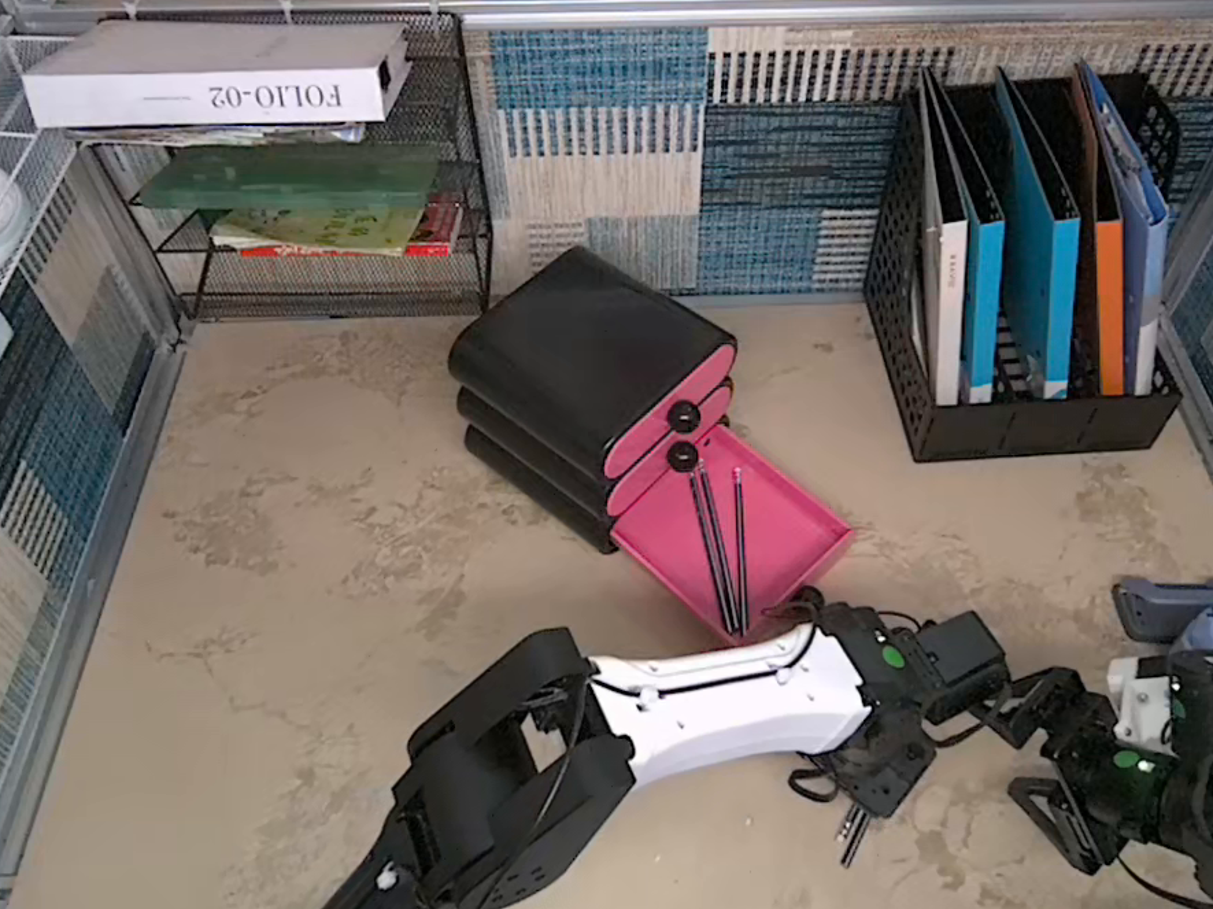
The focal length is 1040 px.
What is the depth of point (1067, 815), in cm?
70.4
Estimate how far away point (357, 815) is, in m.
0.87
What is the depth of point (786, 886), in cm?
82.4
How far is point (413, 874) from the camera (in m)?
0.55
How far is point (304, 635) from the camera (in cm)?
97.2
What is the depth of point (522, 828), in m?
0.51
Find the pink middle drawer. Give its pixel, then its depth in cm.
(648, 468), 94.8 cm
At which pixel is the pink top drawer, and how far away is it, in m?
(683, 398), 0.924 m
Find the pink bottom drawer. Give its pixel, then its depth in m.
(791, 531), 1.019 m
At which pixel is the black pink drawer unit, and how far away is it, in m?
(620, 431), 0.885 m
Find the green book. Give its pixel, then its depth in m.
(210, 183), 1.000 m
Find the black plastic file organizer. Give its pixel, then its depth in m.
(1003, 288), 0.920 m
